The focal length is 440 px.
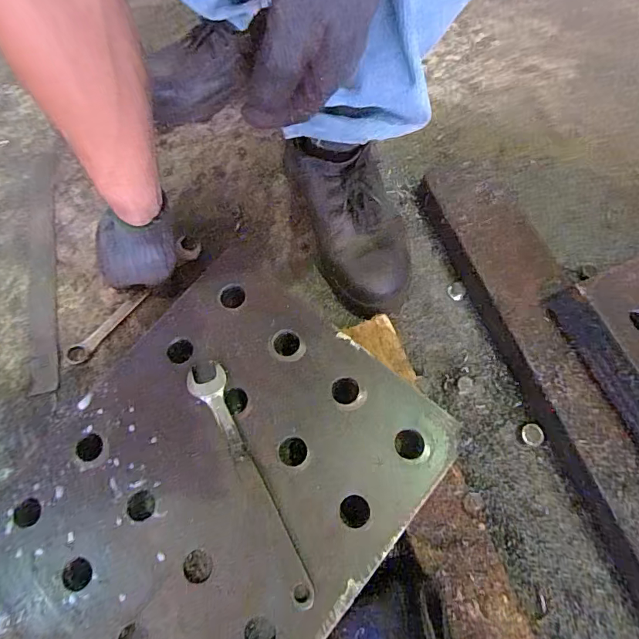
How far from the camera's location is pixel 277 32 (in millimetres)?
261

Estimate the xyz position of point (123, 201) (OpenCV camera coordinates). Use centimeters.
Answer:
(-17.2, -10.3, 38.6)

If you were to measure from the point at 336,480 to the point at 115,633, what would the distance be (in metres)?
0.22

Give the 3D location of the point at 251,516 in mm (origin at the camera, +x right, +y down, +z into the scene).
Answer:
(-59, 172, 385)

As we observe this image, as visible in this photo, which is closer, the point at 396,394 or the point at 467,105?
the point at 396,394

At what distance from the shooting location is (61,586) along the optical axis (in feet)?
1.25

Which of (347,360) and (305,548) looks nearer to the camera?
(305,548)

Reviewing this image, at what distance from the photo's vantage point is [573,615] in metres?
0.44

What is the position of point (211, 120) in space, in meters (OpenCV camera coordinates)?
(-0.152, -0.282, 0.623)

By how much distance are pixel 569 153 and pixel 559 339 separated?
1.042 feet

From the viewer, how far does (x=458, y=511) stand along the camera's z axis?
42.2 centimetres

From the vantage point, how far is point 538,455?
0.49m

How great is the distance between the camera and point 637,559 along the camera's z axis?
1.374 feet

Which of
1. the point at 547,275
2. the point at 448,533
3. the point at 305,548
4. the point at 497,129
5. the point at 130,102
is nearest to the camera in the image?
the point at 130,102

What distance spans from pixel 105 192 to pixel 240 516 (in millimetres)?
304

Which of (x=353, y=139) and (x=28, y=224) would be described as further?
(x=28, y=224)

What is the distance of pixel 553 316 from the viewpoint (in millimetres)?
493

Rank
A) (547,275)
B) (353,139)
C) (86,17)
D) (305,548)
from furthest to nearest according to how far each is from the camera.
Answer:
(547,275) > (353,139) > (305,548) > (86,17)

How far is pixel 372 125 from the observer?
44.5 cm

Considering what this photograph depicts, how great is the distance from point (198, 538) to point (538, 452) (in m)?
0.37

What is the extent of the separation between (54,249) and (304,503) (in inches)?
17.21

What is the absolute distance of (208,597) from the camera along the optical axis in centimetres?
37.1

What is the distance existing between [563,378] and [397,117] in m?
0.32
